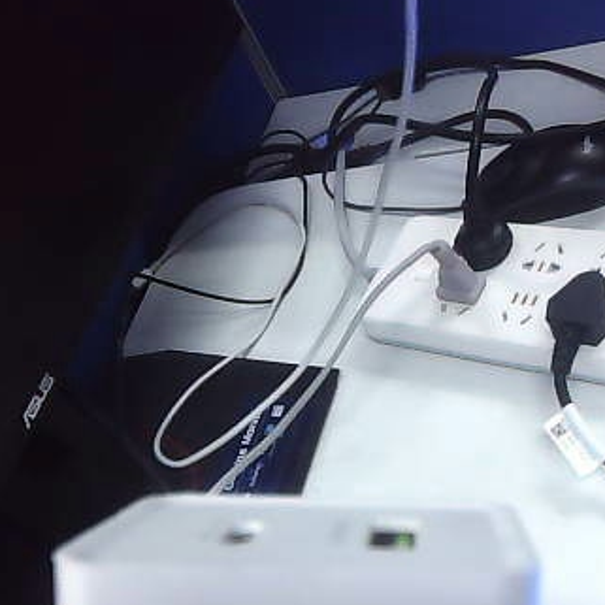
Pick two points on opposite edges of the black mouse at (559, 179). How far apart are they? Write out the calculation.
Physical size ≈ 5.7 cm
Opposite edges: (545, 130), (569, 213)
Size in pixels = √((569 - 545)² + (213 - 130)²) = 86 px
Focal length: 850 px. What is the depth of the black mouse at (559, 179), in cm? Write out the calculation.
Depth = focal length · physical size / size in pixels = 850 · 5.7 / 86 = 56.3 cm
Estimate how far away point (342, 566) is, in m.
0.073
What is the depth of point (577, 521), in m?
0.446
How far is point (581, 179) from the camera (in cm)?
54.5
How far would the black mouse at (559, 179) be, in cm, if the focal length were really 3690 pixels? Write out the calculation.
Depth = focal length · physical size / size in pixels = 3690 · 5.7 / 86 = 244.6 cm
